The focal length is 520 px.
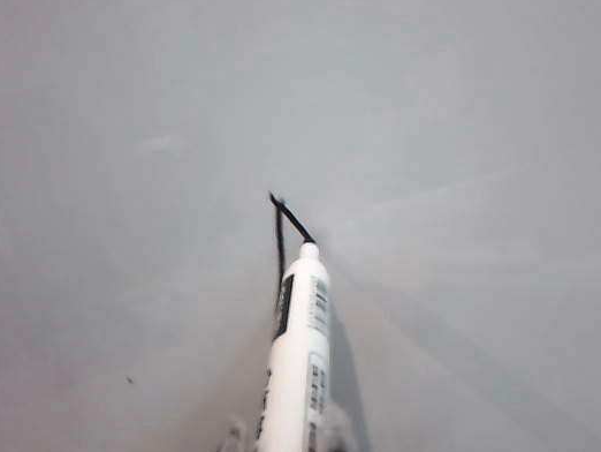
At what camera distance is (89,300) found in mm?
270

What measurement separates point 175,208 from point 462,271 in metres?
0.118

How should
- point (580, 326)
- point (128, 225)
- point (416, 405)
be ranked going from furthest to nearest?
1. point (128, 225)
2. point (416, 405)
3. point (580, 326)

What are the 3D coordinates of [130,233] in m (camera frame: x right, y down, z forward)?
(-0.075, 0.003, 0.237)

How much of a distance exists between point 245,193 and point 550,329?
117mm

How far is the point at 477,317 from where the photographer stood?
17.1 centimetres

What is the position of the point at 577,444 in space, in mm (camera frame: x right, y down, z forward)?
(91, 72, 166)

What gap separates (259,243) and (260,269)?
0.011m

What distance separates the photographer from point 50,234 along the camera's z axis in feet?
0.869

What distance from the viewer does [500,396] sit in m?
0.174

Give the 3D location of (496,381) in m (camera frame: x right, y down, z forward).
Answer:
(0.066, 0.052, 0.173)

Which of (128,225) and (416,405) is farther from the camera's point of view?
(128,225)

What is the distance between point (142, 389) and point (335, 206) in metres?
0.158

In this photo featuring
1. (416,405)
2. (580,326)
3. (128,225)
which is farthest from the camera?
(128,225)

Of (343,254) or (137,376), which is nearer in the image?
(343,254)

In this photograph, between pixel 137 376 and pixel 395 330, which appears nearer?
pixel 395 330

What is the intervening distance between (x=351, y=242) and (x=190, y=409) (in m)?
0.135

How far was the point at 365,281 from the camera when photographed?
187 millimetres

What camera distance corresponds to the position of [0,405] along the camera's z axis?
32.4cm

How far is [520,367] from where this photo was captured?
0.552 ft

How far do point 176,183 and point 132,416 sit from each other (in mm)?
141

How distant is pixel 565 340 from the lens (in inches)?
6.33

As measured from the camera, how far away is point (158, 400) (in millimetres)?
271
